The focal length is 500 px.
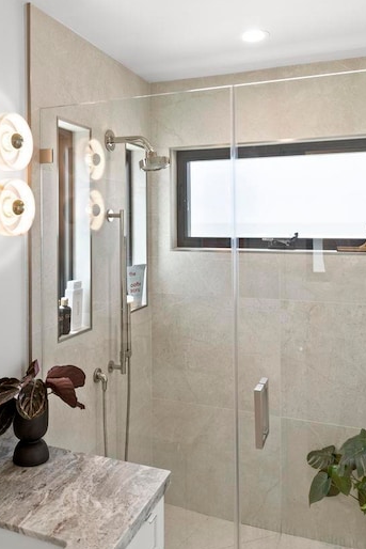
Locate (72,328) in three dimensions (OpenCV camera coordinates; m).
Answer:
(-0.45, 0.22, 2.03)

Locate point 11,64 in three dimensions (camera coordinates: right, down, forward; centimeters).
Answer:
(-64, -79, 178)

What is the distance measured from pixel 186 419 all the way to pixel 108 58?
173 cm

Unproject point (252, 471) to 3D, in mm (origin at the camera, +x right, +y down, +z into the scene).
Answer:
(257, 745, 2006)

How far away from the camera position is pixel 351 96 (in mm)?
1860

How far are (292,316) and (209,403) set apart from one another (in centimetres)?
47

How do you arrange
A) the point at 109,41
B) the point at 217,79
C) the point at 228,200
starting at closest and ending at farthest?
1. the point at 228,200
2. the point at 109,41
3. the point at 217,79

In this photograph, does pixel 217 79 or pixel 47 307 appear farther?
pixel 217 79

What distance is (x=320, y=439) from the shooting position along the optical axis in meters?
2.00

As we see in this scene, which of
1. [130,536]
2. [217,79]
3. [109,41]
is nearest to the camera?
[130,536]

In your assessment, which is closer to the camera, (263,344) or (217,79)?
(263,344)

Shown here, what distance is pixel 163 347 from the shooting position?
2041mm

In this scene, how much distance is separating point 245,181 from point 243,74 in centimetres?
120

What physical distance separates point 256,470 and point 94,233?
1.11m

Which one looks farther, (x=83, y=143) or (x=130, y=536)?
(x=83, y=143)

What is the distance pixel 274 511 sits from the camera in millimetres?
2004

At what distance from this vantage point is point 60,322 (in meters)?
2.01

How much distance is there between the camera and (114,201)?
199cm

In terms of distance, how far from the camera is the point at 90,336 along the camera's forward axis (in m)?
2.05

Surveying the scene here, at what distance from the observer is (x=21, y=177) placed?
1.90m

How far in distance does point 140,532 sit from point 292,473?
0.73 meters

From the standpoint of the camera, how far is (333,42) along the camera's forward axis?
240 cm

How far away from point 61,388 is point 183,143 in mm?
1006
